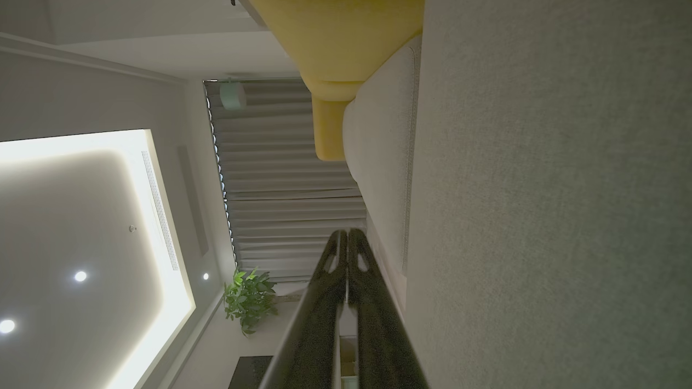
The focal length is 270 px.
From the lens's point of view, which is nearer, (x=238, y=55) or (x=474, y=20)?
(x=474, y=20)

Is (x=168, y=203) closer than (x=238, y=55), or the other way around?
(x=238, y=55)

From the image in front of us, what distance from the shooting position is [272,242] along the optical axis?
4.097 meters

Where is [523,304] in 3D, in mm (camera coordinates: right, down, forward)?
(107, 66, 155)

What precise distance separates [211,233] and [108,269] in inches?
69.06

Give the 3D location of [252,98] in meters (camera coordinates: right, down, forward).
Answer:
(-1.213, -1.230, 3.578)

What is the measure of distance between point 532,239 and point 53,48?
104.50 inches

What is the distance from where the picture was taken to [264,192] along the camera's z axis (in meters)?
3.889

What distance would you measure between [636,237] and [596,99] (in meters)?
0.060

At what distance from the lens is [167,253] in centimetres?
300.7

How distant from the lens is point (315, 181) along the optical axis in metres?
3.865

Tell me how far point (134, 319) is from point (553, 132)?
133.16 inches

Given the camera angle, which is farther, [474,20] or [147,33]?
[147,33]

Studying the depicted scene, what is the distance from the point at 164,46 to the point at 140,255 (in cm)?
196.8

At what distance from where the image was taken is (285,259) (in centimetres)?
417.7

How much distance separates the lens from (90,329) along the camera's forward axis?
1.969 m

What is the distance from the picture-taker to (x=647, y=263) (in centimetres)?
9.5

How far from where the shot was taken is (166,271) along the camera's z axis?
9.691ft

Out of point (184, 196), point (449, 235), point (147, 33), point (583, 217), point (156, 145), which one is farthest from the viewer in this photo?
point (184, 196)

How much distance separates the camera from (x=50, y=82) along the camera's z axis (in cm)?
178.3

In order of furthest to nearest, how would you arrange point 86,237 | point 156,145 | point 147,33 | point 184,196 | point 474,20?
point 184,196 → point 156,145 → point 86,237 → point 147,33 → point 474,20

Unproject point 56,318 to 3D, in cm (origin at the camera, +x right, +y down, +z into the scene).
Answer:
(-203.4, 86.3, 171.7)

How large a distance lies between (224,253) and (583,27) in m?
4.525
